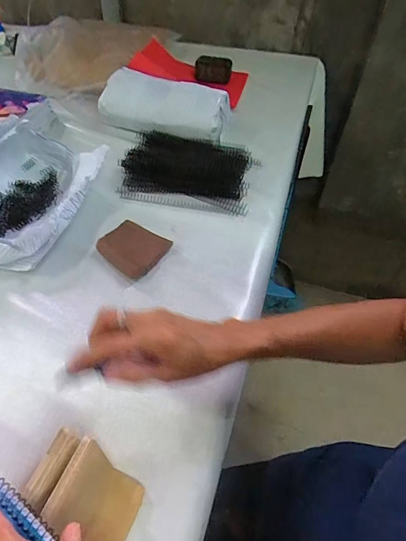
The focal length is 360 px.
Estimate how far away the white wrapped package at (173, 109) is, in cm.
72.2
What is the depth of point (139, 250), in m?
0.53
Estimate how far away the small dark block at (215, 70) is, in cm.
93.2
